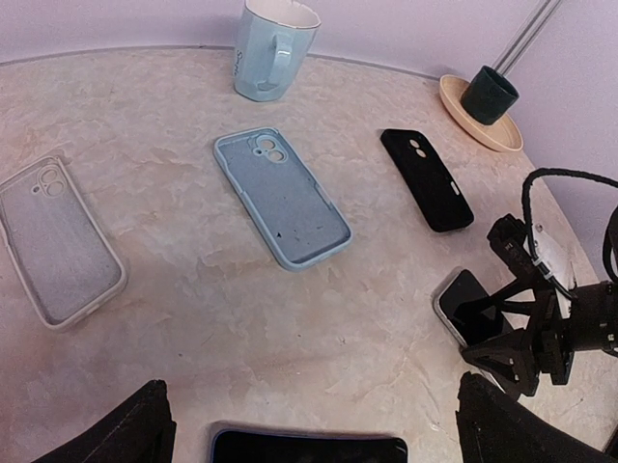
The black case near (427, 178) lies at roughly 0.403 meters from the camera.
The camera is separated from the mug by 0.301 meters.
The pale-edged phone lies ahead of the gripper tips, along the gripper axis, by 0.195 meters.
Aligning the claw with the mug in the gripper frame takes 0.034 meters left and 0.117 meters up.
Along the tool axis, the blue case near (281, 206) sits beyond the tool tip by 0.223 meters.
For alignment with the pale-edged phone, the direction of travel is right.
The sideways correction needed to align the end effector with the blue case near (281, 206) is 0.026 meters left.
